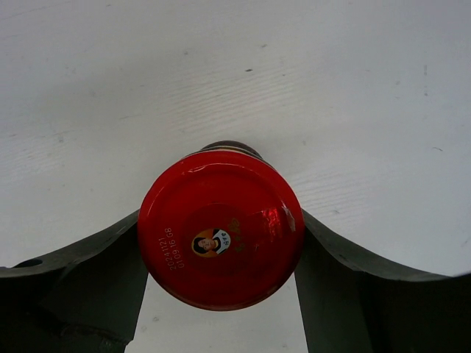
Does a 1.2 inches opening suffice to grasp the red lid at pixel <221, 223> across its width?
No.
